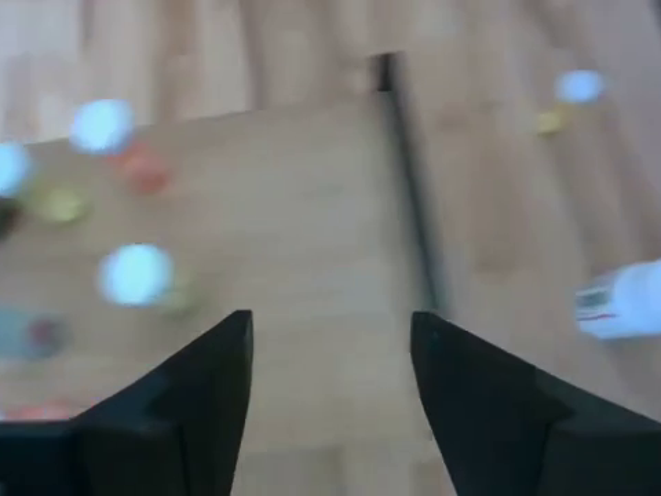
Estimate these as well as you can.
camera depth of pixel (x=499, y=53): 44.5 centimetres
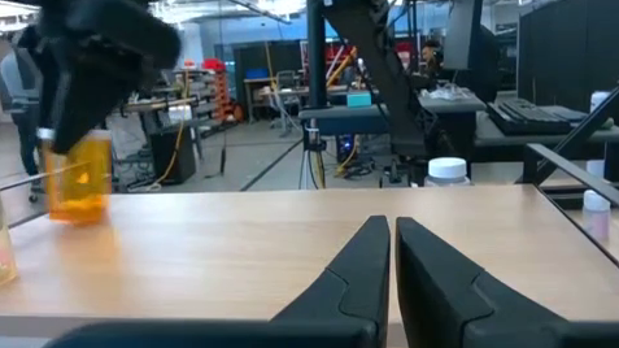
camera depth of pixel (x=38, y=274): 25.6 centimetres
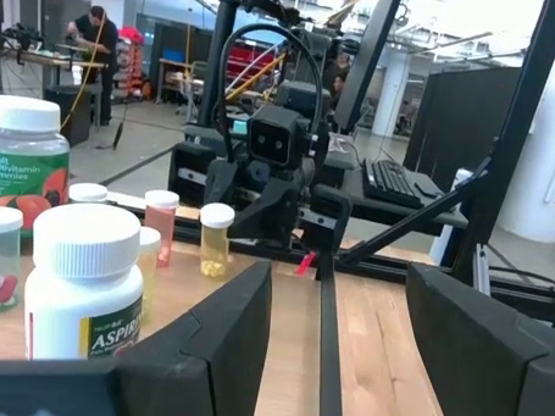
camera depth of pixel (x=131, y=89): 521.3 centimetres
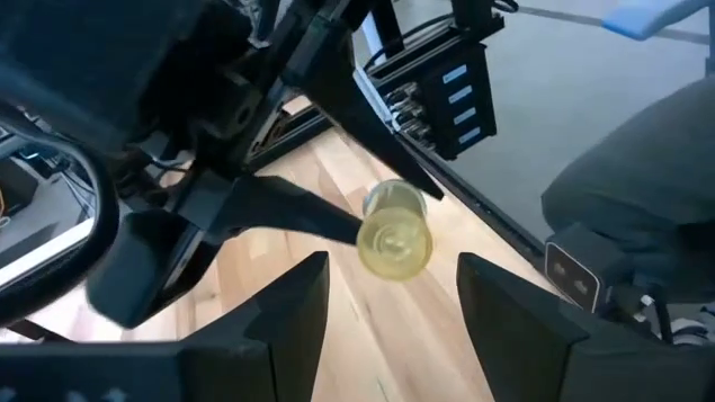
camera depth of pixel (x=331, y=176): 48.6 centimetres
